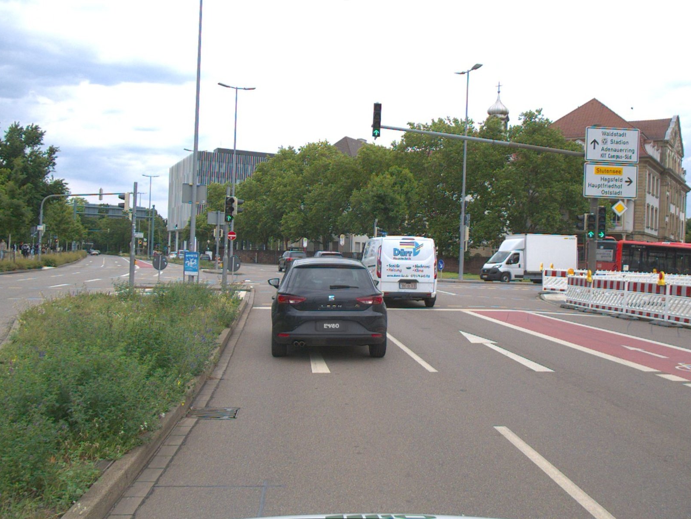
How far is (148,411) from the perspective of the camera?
5238mm

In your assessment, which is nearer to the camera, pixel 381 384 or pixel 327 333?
pixel 381 384

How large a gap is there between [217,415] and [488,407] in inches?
111

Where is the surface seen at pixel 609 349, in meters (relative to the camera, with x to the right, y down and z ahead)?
(4.56, 1.48, 12.09)

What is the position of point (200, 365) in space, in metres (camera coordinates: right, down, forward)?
(-1.65, 1.14, 7.90)

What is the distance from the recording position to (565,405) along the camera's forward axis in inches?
295

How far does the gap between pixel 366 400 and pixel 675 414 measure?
317 centimetres

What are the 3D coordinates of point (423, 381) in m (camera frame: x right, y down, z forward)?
(0.98, 1.47, 8.84)

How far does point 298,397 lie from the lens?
7.79 metres

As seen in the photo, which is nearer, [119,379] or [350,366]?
[119,379]

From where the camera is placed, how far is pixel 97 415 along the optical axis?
17.3 ft

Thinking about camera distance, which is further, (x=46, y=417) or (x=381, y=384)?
(x=381, y=384)

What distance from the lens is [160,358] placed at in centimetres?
667

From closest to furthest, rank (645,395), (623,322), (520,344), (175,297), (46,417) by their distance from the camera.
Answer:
(46,417) < (645,395) < (520,344) < (175,297) < (623,322)

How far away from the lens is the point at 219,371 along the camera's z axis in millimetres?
9310

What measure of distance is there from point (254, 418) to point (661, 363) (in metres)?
6.74

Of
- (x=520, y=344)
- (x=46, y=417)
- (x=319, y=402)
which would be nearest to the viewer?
(x=46, y=417)

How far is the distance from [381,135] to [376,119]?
544mm

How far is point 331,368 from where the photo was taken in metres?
9.66

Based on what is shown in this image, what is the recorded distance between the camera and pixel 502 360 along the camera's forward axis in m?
10.7

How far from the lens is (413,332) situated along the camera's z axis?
1413 centimetres

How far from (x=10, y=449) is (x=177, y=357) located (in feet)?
10.3

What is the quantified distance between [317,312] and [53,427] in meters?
5.38
